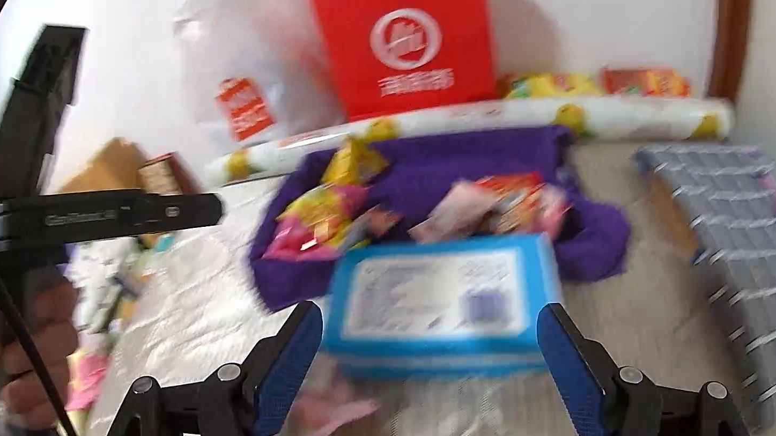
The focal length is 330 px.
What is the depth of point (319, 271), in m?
0.28
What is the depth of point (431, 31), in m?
0.37
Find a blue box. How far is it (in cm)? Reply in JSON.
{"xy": [442, 301], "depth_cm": 20.2}
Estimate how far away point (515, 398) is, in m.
0.20
